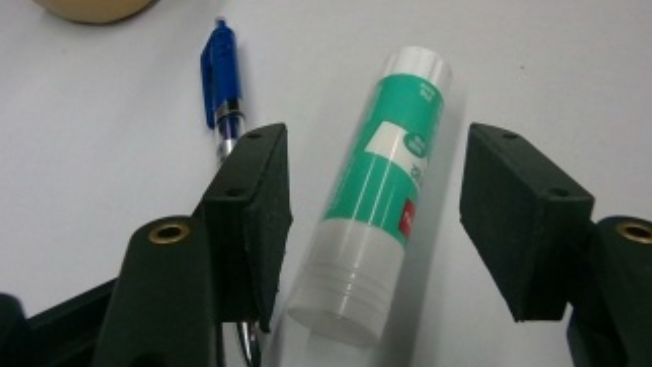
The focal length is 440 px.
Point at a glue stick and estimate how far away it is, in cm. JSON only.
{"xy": [357, 254], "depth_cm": 11.4}
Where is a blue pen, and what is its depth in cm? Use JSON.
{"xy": [219, 57], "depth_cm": 17.8}
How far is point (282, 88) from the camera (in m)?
0.18
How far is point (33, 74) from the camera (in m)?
0.20
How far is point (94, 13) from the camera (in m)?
0.20
